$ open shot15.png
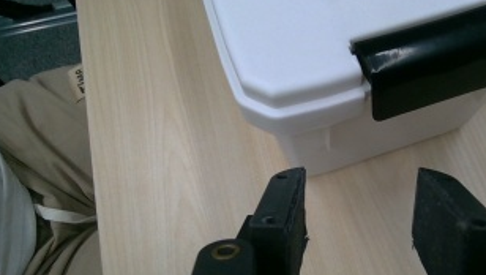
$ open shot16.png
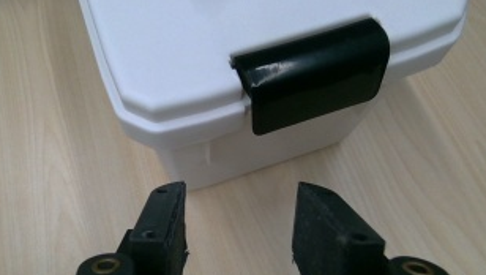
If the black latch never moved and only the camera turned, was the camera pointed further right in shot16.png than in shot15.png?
yes

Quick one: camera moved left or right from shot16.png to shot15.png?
left

